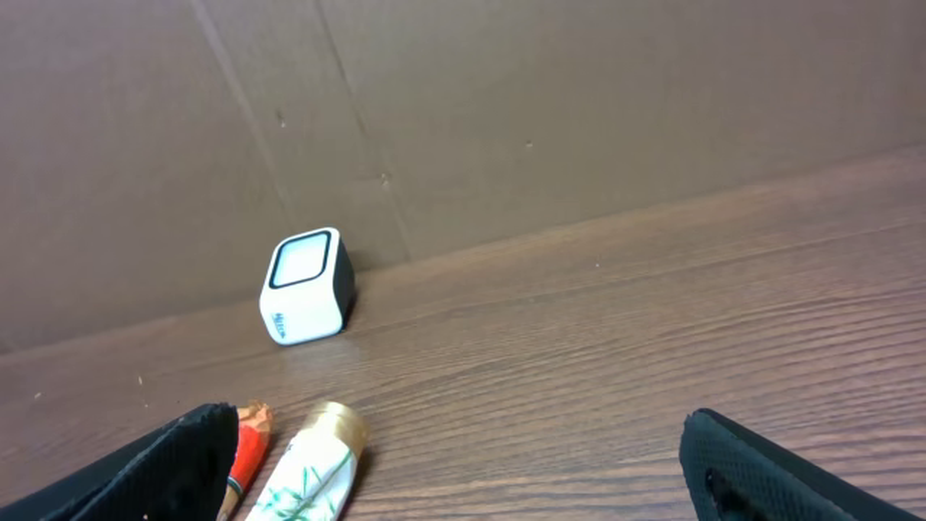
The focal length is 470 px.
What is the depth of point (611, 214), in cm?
61.0
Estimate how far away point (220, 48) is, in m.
0.563
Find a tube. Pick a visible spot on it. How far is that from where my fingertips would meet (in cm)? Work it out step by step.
Where the fingertips would meet: at (457, 430), depth: about 9.5 cm
Tube: at (313, 471), depth: about 29.3 cm
Ahead = object depth - fingertip depth = 29.3 - 9.5 = 19.8 cm
Right of the fingertips: about -9.1 cm
Down from the fingertips: about 9.9 cm
Straight-line distance = sqrt(ahead^2 + right^2 + down^2) = sqrt(19.8^2 + (-9.1)^2 + 9.9^2) = 23.9 cm
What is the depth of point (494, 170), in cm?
60.5
